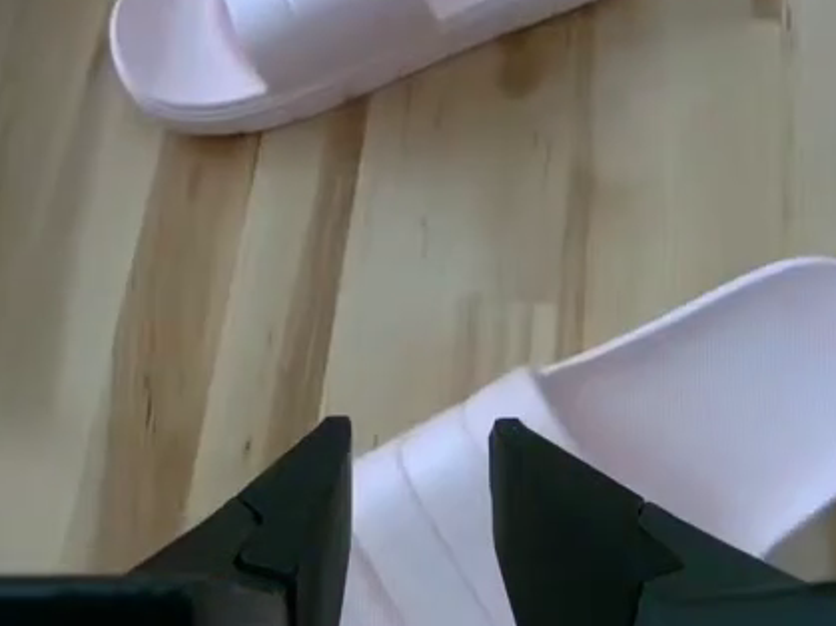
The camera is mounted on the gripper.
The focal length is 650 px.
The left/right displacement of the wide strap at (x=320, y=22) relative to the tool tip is 1.2 inches to the left.
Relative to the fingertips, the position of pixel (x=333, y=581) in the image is lower.
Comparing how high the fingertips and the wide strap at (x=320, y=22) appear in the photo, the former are lower.
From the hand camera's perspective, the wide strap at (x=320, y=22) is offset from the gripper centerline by 3.4 inches up.
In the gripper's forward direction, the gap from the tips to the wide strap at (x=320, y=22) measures 7.0 inches.
